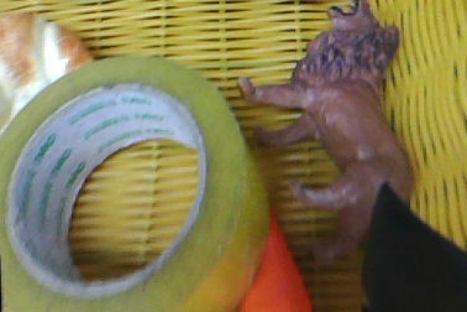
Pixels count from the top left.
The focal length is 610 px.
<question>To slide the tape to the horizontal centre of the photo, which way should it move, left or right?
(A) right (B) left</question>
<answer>(A) right</answer>
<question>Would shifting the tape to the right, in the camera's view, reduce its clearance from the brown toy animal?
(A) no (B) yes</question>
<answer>(B) yes</answer>
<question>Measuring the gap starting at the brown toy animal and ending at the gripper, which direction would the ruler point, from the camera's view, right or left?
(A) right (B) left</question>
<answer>(B) left</answer>
